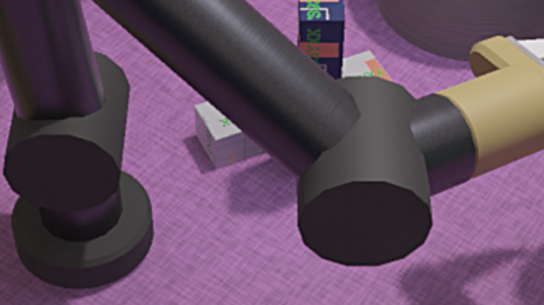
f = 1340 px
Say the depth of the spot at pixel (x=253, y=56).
About 84.5cm.
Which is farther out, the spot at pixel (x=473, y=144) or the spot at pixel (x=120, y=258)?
I'd go with the spot at pixel (x=120, y=258).
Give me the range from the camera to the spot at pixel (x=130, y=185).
The camera is 113.5cm from the spot at pixel (x=130, y=185).
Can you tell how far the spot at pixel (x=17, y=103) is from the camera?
Close to 99.7cm.
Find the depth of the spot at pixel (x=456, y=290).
Maybe 110.2cm.
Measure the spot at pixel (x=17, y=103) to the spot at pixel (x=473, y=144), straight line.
About 33.8cm, straight-line.
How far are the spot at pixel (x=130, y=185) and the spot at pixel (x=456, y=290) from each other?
Roughly 28.6cm.
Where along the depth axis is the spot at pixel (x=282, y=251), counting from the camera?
About 113.1cm.
